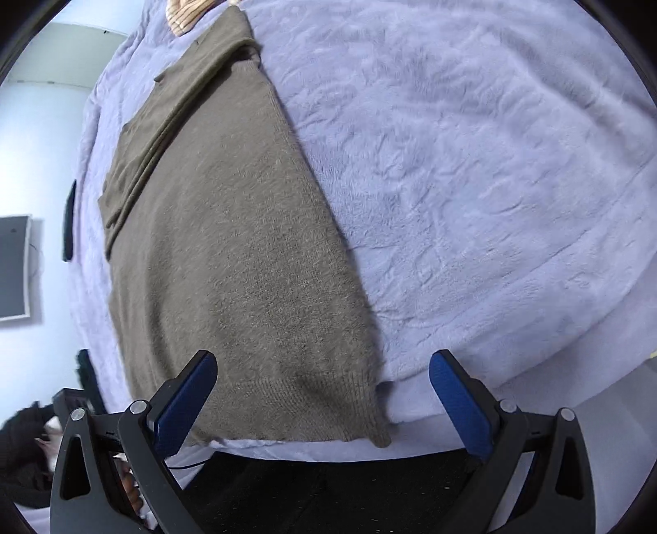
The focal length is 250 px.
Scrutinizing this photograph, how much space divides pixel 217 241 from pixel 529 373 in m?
0.214

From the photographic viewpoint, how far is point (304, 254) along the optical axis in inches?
5.29

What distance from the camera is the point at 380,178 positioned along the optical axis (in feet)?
0.370

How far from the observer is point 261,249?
5.87 inches

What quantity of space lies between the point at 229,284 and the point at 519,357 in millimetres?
179

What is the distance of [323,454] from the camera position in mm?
174

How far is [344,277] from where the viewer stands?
0.124 metres

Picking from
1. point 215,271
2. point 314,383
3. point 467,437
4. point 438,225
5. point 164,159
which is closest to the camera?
point 467,437

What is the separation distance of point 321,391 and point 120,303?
0.333m

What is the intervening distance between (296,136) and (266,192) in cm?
4.1

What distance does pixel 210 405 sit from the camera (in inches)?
7.07

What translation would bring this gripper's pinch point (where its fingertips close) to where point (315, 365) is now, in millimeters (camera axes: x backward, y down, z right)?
(-6, 11, -5)

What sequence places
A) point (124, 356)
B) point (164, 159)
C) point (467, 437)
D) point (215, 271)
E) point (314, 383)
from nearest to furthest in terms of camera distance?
point (467, 437)
point (314, 383)
point (215, 271)
point (164, 159)
point (124, 356)

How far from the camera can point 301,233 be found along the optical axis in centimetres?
13.4

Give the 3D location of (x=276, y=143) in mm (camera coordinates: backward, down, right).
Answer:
(-139, -85, -29)

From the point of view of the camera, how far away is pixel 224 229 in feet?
0.549

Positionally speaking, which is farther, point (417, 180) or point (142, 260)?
point (142, 260)

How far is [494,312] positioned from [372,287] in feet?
0.204

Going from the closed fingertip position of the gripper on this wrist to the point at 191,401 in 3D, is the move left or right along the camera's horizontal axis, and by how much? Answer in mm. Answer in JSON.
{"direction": "left", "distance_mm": 53}

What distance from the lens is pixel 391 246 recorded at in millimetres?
116

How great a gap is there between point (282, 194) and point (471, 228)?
0.103 meters

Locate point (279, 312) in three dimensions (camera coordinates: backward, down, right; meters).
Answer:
(-0.143, 0.019, -0.025)

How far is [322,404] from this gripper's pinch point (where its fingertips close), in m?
0.038

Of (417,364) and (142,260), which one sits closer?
(417,364)

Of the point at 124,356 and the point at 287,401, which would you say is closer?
the point at 287,401

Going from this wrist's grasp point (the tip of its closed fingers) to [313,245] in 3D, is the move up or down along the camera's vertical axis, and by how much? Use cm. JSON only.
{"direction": "up", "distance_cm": 5.5}

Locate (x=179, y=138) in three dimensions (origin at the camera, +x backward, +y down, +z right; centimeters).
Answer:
(-21.1, -15.4, -15.6)
